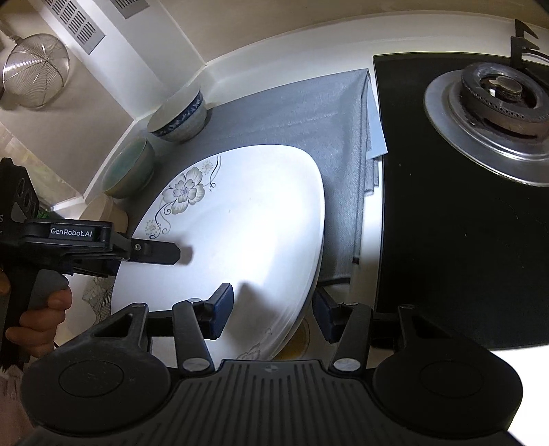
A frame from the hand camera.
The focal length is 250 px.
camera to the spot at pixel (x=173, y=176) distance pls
About 14 inches
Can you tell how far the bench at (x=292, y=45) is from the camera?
About 16 inches
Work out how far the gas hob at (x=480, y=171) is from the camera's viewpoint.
About 6 inches
